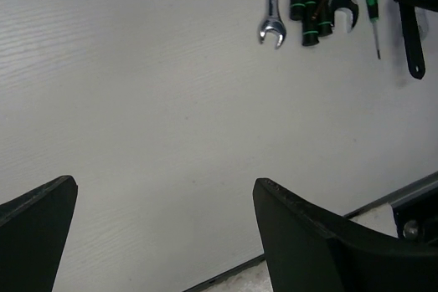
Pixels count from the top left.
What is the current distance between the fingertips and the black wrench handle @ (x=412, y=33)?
42.2 cm away.
